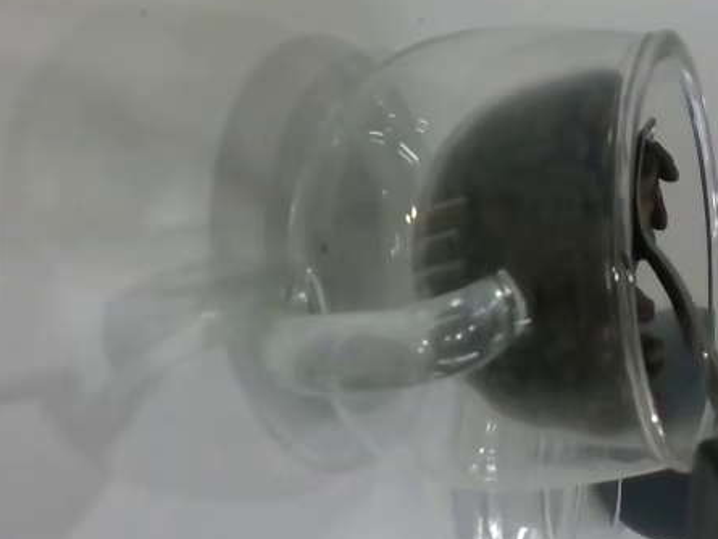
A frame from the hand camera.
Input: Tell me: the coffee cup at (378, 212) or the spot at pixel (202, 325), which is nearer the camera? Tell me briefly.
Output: Closer: the spot at pixel (202, 325)
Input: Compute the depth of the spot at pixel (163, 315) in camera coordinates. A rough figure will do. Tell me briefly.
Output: Looks like 19 cm.
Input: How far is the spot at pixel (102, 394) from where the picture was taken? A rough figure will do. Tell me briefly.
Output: 17 cm, roughly.
